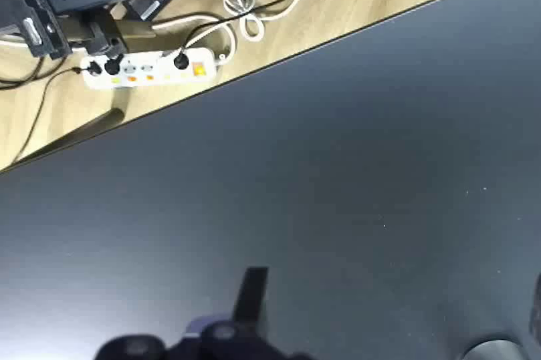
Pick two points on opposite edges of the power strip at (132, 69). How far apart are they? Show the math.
Real size ≈ 31.0 cm
Opposite edges: (81, 74), (215, 63)
Size in the image = √((215 − 81)² + (74 − 63)²) = 134 px
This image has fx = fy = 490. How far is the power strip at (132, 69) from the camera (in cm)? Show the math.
Depth = focal length × real size ÷ size in the image = 490 × 31.0 ÷ 134 = 113.4 cm
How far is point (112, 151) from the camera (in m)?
0.539
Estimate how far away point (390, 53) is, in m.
0.499
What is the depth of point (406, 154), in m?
0.543
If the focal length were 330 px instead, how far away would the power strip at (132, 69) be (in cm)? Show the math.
Depth = focal length × real size ÷ size in the image = 330 × 31.0 ÷ 134 = 76.3 cm
